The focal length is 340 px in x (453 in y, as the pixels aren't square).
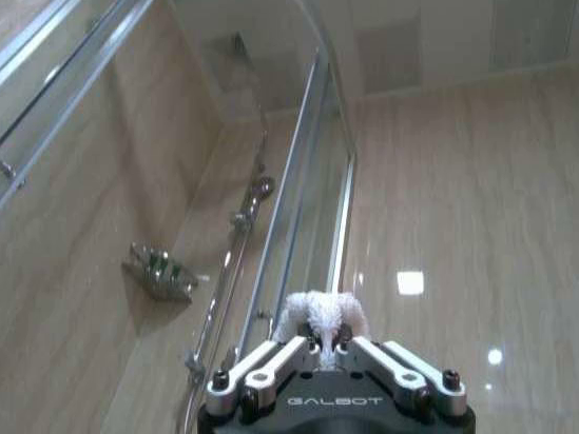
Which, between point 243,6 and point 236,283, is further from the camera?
point 243,6

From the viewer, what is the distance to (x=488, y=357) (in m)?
0.990

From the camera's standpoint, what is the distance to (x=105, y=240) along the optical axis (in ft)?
4.525

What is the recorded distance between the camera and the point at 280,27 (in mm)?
1703

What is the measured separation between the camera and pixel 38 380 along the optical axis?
1130 millimetres

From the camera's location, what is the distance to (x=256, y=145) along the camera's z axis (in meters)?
1.943

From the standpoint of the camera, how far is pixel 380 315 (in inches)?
46.65

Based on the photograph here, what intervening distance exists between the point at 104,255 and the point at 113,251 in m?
0.040

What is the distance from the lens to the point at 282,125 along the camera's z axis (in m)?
1.957

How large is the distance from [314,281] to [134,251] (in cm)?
82.8

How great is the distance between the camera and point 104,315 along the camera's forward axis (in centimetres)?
134.4

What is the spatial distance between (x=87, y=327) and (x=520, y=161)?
5.647 feet

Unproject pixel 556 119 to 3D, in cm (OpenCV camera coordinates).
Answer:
(110.0, -30.2, 135.6)

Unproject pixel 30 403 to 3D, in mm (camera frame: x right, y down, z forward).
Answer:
(-812, 441, 1105)

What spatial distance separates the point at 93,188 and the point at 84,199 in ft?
0.166

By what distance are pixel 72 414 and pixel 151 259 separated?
0.492 metres

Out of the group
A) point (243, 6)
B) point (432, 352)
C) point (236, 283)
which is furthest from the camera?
point (243, 6)

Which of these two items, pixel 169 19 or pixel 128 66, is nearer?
pixel 128 66

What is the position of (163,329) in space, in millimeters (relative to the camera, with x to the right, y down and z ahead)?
(-528, 356, 1467)

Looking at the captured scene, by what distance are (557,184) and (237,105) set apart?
159.6cm

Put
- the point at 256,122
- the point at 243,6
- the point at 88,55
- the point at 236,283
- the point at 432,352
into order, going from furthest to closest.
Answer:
the point at 256,122 > the point at 243,6 > the point at 236,283 > the point at 432,352 > the point at 88,55

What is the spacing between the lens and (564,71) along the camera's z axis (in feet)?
4.833

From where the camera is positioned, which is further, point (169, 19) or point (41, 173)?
point (169, 19)
